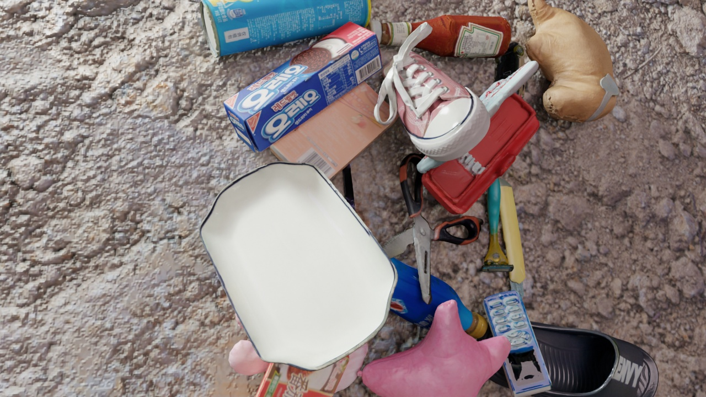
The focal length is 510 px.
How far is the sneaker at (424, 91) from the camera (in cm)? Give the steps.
Edge pixels: (402, 43), (473, 148)
Actual size parallel to the image plane ≈ 15.1 cm
Apparent size = √((473 − 402)² + (148 − 43)²) = 127 px
Depth = focal length × actual size / apparent size = 510 × 15.1 / 127 = 60.6 cm
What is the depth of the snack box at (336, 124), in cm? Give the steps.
Edge pixels: (279, 159), (376, 93)
Actual size parallel to the image plane ≈ 15.3 cm
Apparent size = √((376 − 279)² + (159 − 93)²) = 117 px
Depth = focal length × actual size / apparent size = 510 × 15.3 / 117 = 66.7 cm
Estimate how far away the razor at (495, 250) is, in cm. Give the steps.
Edge pixels: (497, 179), (496, 271)
Actual size parallel to the image plane ≈ 12.7 cm
Apparent size = √((497 − 496)² + (271 − 179)²) = 92 px
Depth = focal length × actual size / apparent size = 510 × 12.7 / 92 = 70.4 cm
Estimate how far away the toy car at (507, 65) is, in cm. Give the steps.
Edge pixels: (518, 43), (518, 93)
Actual size parallel to the image plane ≈ 7.4 cm
Apparent size = 93 − 43 = 50 px
Depth = focal length × actual size / apparent size = 510 × 7.4 / 50 = 75.5 cm
